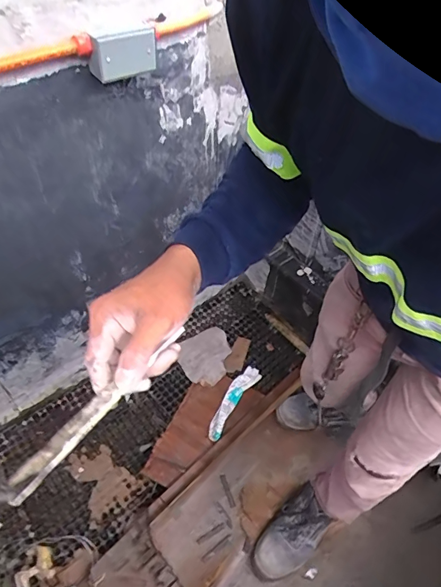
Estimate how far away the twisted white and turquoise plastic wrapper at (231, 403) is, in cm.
133.3
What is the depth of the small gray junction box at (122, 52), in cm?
78.1
